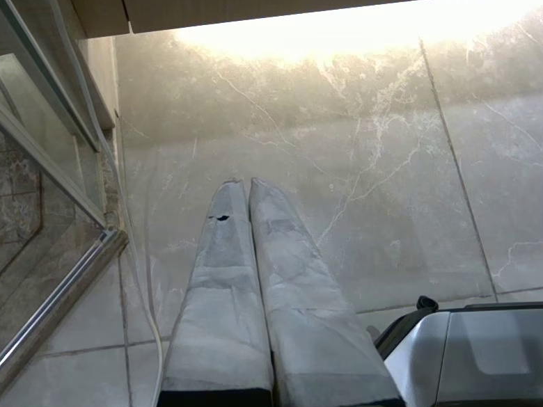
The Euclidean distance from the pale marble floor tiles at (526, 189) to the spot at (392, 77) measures 29cm.
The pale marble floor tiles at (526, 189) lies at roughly 83cm from the camera.
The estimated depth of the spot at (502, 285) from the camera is 77cm.
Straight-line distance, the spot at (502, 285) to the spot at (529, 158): 23cm.
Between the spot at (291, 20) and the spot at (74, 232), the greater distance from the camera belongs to the spot at (291, 20).
